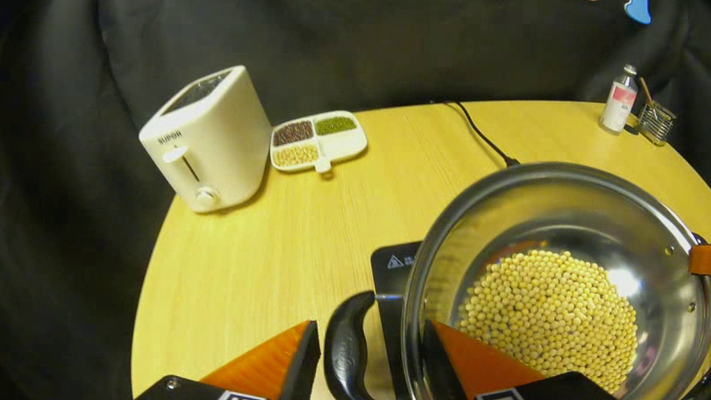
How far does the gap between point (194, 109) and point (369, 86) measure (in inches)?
12.91

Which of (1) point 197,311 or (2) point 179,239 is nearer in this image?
(1) point 197,311

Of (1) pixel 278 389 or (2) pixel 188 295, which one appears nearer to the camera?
(1) pixel 278 389

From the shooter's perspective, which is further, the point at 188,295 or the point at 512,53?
the point at 512,53

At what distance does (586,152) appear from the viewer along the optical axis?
15.35 inches

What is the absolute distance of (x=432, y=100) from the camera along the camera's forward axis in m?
0.529

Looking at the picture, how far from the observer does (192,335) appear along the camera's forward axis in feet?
0.762

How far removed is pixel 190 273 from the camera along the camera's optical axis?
0.291 meters

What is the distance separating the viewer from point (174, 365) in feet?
0.668

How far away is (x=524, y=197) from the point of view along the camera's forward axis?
0.594ft

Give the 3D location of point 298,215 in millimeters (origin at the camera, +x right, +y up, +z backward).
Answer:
(-70, -21, -345)

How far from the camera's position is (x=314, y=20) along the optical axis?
376 mm

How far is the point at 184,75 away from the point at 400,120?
415mm

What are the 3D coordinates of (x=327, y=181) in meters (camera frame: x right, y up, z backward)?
(-0.039, 0.029, -0.387)

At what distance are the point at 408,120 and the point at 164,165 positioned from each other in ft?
1.315

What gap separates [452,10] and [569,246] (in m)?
0.463

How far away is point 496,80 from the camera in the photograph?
501mm
